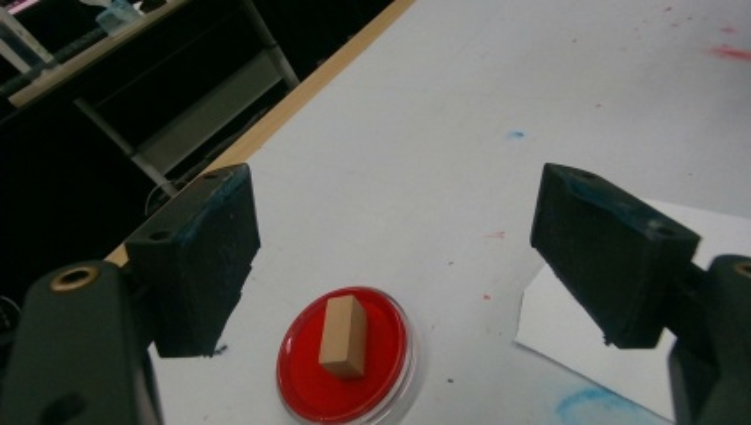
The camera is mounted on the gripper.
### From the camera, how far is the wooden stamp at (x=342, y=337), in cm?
Maybe 18.5 cm.

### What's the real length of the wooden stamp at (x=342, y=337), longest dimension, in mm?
My estimate is 40 mm.

